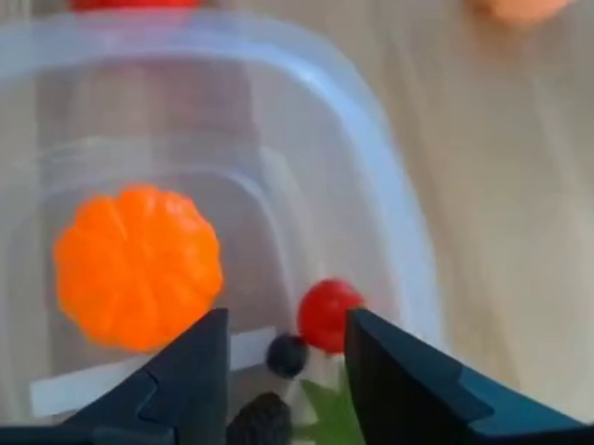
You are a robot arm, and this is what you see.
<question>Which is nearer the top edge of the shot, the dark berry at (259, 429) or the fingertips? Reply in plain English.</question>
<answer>The fingertips are closer to the top edge than the dark berry at (259, 429).</answer>
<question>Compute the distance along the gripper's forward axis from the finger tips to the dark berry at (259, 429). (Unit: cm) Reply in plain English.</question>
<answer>Roughly 3.1 cm ahead of the tips.</answer>
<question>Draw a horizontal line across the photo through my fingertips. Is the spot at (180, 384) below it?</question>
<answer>Yes.</answer>
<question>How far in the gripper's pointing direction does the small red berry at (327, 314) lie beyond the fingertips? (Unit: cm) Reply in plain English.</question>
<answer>It's 5.0 cm.</answer>
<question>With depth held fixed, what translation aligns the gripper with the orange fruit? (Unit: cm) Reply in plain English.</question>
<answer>Move the gripper 4.3 cm left and 0.1 cm up.</answer>
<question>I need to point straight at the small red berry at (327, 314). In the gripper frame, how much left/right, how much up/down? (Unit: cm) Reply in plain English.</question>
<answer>In gripper coordinates, pointing the fingers straight at the small red berry at (327, 314) calls for a shift of 1.7 cm right and 2.3 cm down.</answer>
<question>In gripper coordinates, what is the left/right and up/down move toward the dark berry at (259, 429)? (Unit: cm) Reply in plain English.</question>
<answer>In the end effector's frame, pointing the fingers straight at the dark berry at (259, 429) calls for a shift of 0.7 cm left and 5.7 cm down.</answer>
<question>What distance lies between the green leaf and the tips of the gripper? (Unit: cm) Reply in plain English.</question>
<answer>Close to 8.0 cm.</answer>
